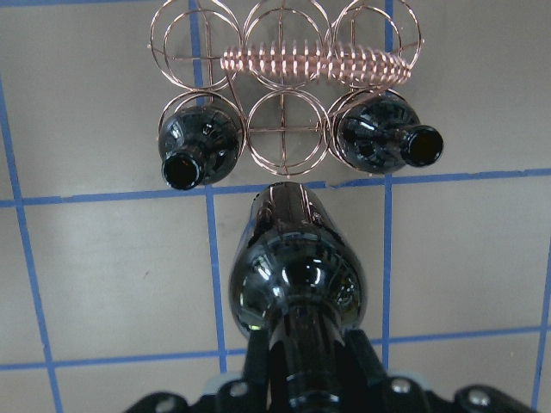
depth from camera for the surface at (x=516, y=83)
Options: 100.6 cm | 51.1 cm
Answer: 51.1 cm
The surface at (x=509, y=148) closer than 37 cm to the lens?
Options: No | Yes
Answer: No
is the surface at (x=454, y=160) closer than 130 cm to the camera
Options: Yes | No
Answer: Yes
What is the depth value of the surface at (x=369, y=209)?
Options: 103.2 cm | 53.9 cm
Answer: 53.9 cm
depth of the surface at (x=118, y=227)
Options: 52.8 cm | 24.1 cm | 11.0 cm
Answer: 52.8 cm
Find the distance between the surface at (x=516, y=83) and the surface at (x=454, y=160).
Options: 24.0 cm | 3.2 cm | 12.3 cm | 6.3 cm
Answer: 12.3 cm
